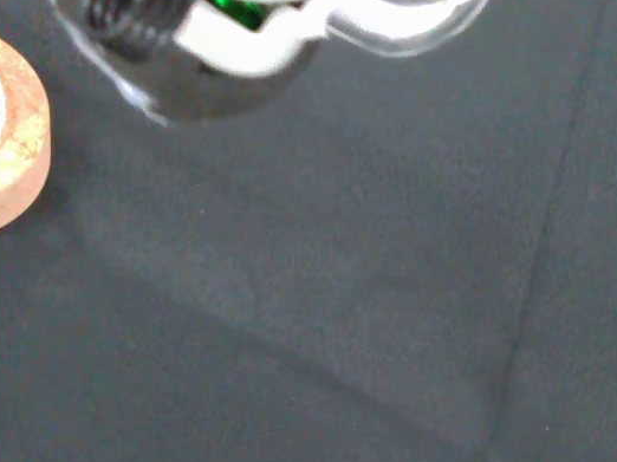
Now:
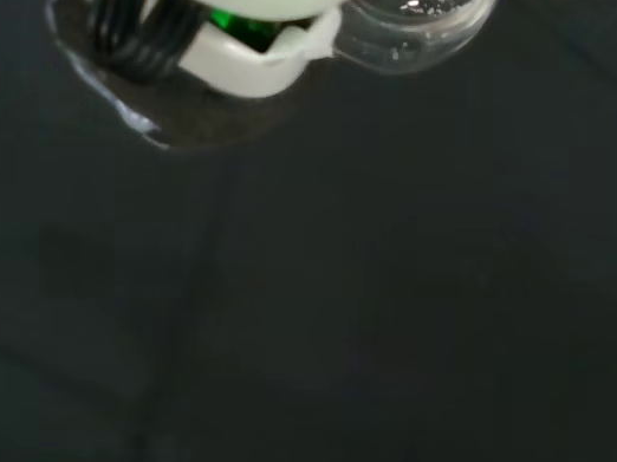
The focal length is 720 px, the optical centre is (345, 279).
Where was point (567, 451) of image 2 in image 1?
out of view
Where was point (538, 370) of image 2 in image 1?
out of view
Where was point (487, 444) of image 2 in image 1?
out of view
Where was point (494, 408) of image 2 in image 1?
out of view
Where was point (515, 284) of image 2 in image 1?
out of view
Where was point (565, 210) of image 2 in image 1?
out of view
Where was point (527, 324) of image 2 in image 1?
out of view
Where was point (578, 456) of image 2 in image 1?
out of view
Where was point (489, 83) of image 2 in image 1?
out of view
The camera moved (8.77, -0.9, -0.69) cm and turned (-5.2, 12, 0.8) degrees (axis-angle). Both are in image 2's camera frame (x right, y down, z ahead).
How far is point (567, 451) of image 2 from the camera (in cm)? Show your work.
In image 1: out of view, so can't triangulate
Depth by eye ≈ 46.9 cm
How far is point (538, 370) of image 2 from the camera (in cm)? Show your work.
In image 1: out of view, so can't triangulate
Depth by eye ≈ 47.8 cm
